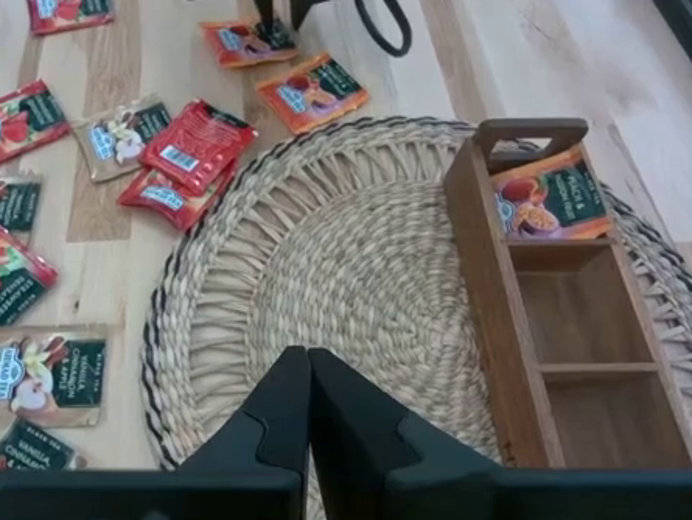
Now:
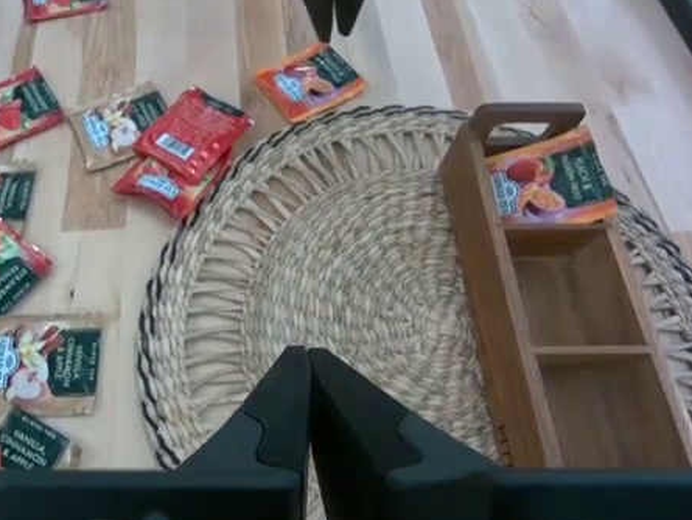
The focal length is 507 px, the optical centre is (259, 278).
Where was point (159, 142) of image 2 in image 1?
[163, 154]
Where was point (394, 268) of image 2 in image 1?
[397, 279]
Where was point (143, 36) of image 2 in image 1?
[148, 49]
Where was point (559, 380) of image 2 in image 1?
[565, 397]
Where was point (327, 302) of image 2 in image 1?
[331, 313]
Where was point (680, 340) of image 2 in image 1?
[685, 350]
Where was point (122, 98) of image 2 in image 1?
[126, 111]
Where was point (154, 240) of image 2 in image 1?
[159, 251]
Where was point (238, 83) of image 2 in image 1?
[242, 95]
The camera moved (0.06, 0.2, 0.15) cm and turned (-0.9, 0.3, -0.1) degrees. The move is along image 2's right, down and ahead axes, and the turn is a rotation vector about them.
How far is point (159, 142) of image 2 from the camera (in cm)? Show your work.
Same point in image 1: (163, 154)
Lens distortion: small
Without the rotation = (163, 154) rotated by (0.9, -0.3, 0.1) degrees = (160, 145)
Disparity in y = 145 - 142 = 3 px, too small to triangulate
Depth by eye ≈ 38.0 cm
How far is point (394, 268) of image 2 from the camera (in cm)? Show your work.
Same point in image 1: (397, 279)
Lens distortion: small
Without the rotation = (397, 279) rotated by (0.9, -0.3, 0.1) degrees = (394, 271)
Disparity in y = 271 - 268 = 3 px, too small to triangulate
Depth by eye ≈ 34.6 cm
